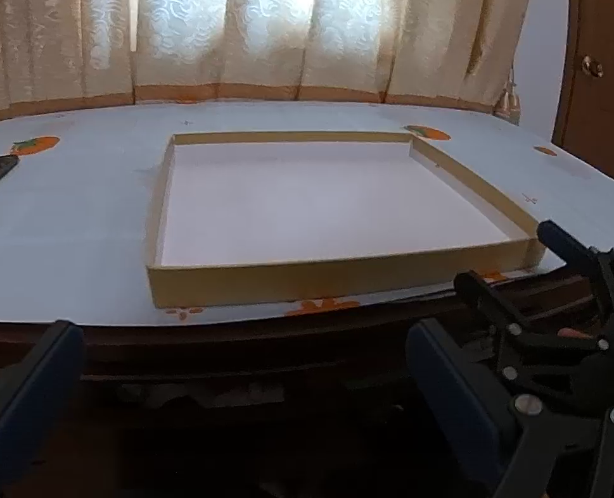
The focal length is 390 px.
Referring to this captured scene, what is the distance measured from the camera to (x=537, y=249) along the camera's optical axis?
0.255 metres

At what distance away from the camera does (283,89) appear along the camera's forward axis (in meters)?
0.660

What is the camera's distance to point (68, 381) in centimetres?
8.0

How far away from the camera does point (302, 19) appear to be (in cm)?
58.6

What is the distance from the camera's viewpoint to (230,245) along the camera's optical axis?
0.865ft

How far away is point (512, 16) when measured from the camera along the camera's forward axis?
64.6 centimetres

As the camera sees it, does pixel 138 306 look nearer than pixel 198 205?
Yes

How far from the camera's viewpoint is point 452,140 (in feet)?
1.776

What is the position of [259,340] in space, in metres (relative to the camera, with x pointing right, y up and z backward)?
(-0.024, -0.048, -0.198)

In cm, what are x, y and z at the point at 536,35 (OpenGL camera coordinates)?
(61.4, 51.3, -74.9)

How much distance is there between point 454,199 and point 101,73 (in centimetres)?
58.2

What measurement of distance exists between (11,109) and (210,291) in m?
0.637

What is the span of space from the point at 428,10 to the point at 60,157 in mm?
671

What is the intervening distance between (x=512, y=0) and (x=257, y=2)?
558 mm

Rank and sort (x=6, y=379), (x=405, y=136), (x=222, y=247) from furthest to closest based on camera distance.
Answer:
(x=405, y=136), (x=222, y=247), (x=6, y=379)

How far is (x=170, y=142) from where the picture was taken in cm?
36.9

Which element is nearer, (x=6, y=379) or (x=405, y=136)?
(x=6, y=379)

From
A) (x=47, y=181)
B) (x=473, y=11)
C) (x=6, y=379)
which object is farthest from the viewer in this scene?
(x=473, y=11)

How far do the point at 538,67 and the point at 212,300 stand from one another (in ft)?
3.359

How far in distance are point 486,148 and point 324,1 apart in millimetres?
363

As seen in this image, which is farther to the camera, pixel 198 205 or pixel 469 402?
pixel 198 205

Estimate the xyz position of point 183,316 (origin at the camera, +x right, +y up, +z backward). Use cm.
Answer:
(-6.5, -3.7, -19.8)

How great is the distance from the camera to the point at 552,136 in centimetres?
94.9
